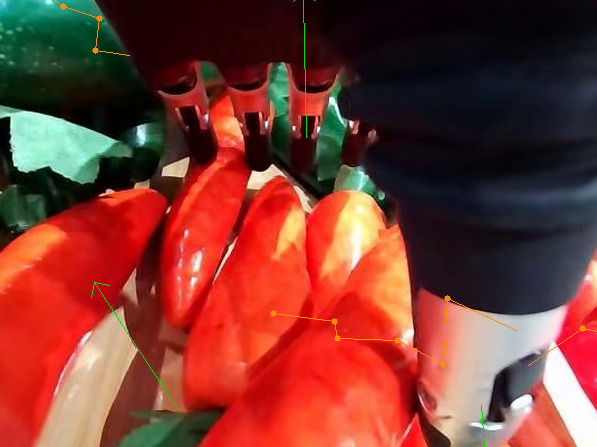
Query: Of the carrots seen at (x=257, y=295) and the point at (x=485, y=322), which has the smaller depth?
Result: The point at (x=485, y=322)
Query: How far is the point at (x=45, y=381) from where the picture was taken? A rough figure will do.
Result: Roughly 3 inches
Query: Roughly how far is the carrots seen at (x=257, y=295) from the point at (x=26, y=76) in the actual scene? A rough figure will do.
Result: Roughly 5 inches
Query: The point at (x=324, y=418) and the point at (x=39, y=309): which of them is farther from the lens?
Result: The point at (x=39, y=309)
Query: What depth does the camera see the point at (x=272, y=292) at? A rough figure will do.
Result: Roughly 4 inches
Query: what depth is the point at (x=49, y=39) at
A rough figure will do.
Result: Roughly 5 inches
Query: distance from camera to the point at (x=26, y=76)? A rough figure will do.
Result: Roughly 5 inches
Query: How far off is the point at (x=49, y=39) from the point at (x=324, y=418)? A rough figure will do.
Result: Roughly 6 inches
